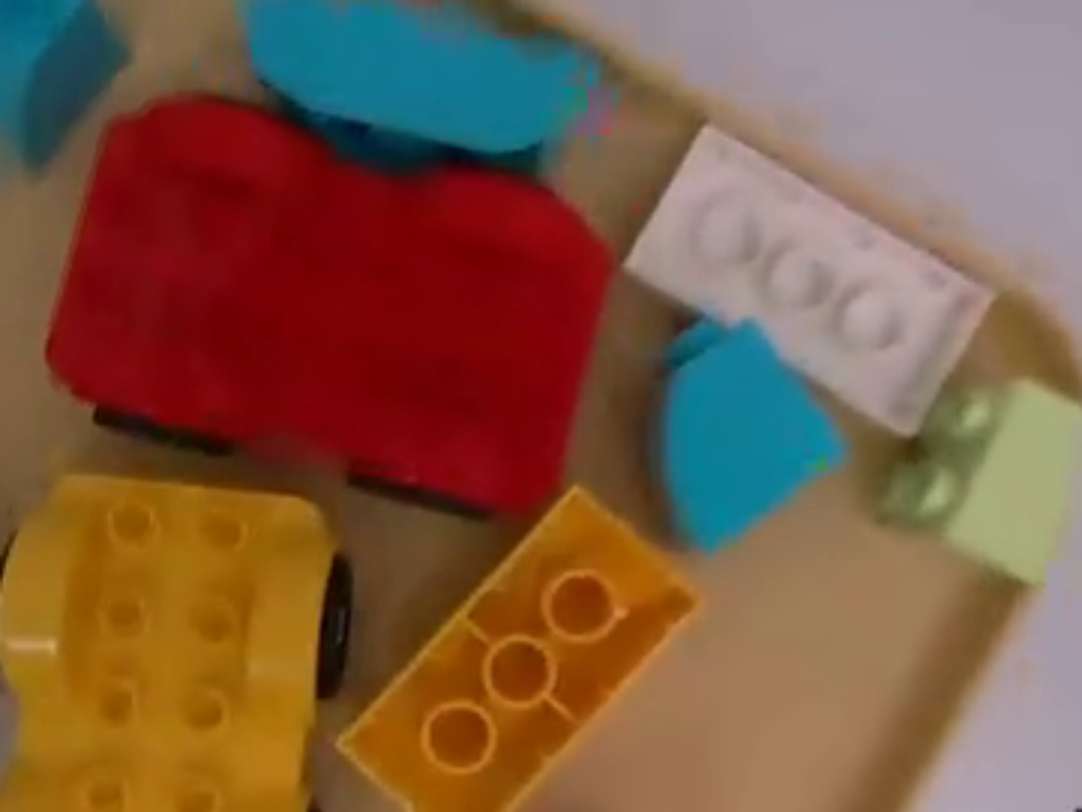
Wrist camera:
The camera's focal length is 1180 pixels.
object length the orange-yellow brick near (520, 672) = 6.6cm.
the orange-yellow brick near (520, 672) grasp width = 3.1cm.
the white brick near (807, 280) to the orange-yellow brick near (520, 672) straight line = 9.4cm.
